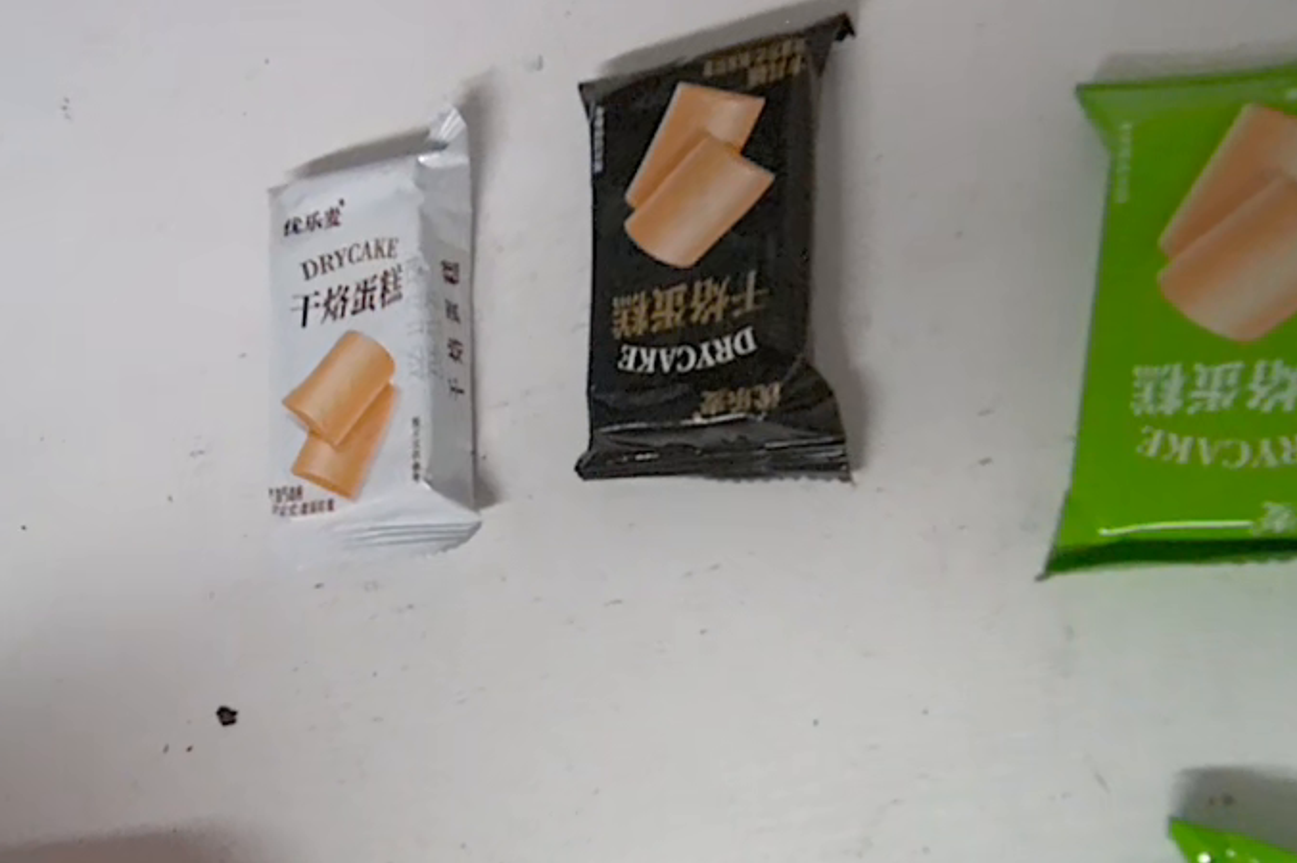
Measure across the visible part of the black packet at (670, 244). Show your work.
Actual size ≈ 4.2 cm
Opposite edges: (592, 244), (811, 245)
Apparent size = √((811 − 592)² + (245 − 244)²) = 219 px
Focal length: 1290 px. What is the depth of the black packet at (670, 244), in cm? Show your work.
Depth = focal length × actual size ÷ apparent size = 1290 × 4.2 ÷ 219 = 24.7 cm
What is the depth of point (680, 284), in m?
0.238
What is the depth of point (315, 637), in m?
0.289
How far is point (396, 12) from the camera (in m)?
0.294
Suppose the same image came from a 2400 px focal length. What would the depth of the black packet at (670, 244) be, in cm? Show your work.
Depth = focal length × actual size ÷ apparent size = 2400 × 4.2 ÷ 219 = 46.0 cm
